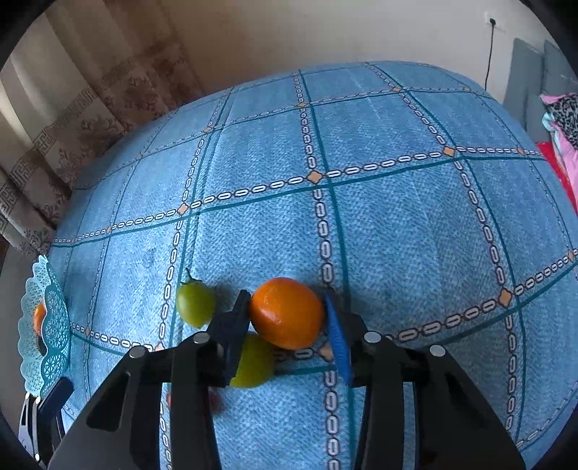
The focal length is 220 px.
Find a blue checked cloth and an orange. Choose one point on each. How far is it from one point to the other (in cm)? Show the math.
Blue checked cloth: pixel (386, 183), depth ≈ 15.6 cm
Orange: pixel (285, 312), depth ≈ 10.2 cm
Gap across the image ≈ 10.9 cm
Depth gap = 15.6 − 10.2 = 5.4 cm
Distance = √(gap across the image² + depth gap²) = √(10.9² + 5.4²) = 12.2 cm
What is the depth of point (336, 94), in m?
0.23
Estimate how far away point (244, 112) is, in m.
0.26
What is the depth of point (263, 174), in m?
0.19
